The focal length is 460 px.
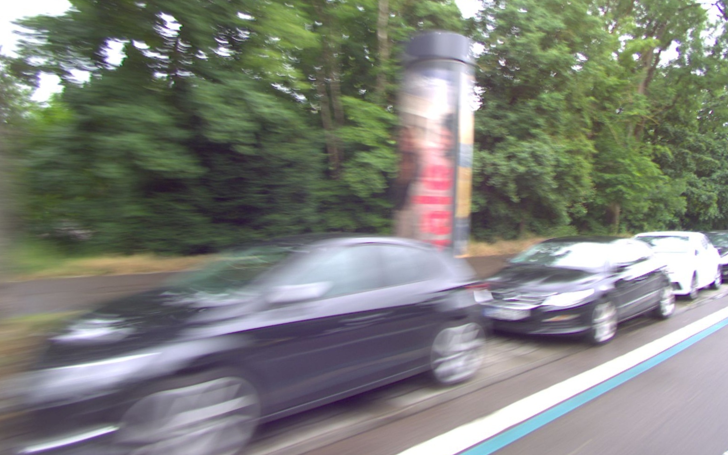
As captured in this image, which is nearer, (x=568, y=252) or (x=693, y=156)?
(x=568, y=252)

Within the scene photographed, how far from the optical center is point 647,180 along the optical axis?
22.7 metres

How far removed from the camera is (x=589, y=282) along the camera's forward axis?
237 inches

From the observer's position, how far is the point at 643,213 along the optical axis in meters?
27.5

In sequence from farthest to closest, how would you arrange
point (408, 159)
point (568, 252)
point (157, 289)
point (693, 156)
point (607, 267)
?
point (693, 156), point (408, 159), point (568, 252), point (607, 267), point (157, 289)

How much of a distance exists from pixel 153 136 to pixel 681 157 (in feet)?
121

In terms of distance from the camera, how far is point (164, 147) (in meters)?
9.93

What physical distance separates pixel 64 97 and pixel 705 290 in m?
15.3

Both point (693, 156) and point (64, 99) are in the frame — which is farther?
point (693, 156)

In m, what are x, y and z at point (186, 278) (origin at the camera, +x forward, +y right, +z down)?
(4.37, -1.67, 0.46)

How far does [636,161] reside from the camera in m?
22.8

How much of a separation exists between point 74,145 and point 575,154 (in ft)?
54.4

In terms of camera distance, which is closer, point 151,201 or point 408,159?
point 408,159

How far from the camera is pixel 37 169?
1060cm

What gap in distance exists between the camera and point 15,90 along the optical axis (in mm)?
4724

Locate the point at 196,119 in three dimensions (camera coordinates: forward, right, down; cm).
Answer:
(1181, -426, -266)

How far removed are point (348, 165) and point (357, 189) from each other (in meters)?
0.91

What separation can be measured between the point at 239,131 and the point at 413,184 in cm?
435

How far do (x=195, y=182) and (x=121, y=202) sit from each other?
63.8 inches

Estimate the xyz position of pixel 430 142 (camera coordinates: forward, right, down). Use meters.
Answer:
(8.68, 1.25, -1.53)

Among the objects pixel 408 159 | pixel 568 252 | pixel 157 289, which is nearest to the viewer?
pixel 157 289

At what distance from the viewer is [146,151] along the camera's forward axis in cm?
948

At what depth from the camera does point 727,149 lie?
35.7 m
